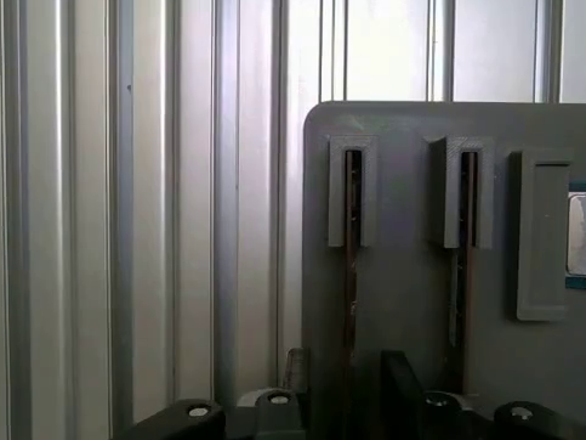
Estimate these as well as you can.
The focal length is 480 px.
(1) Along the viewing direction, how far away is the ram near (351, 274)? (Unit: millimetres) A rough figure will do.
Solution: 167
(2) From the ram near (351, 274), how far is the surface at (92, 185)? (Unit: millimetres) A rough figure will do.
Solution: 100
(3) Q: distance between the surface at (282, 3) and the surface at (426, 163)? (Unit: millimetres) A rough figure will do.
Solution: 78
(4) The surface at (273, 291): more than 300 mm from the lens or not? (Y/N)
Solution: N
